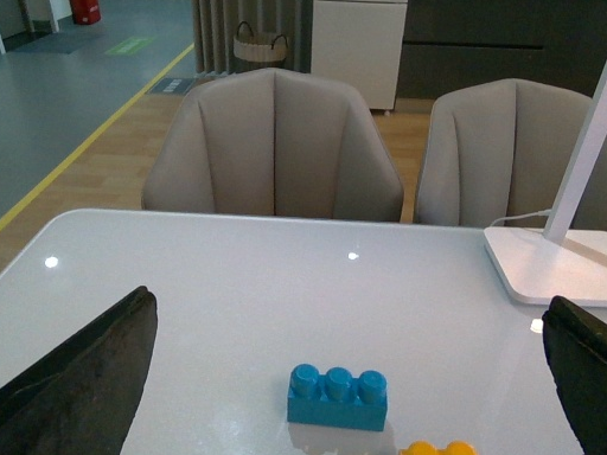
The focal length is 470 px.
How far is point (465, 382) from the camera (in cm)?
52.3
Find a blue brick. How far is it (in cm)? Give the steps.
Location: (332, 399)
Opposite edges: (288, 392), (387, 402)
Span in the image = √((387 - 288)² + (402 - 392)²) = 100 px
Physical span ≈ 9.4 cm
Distance from the camera = focal length × physical span / span in the image = 470 × 9.4 / 100 = 44.2 cm
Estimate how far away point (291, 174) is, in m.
0.945
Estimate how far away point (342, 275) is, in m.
0.692
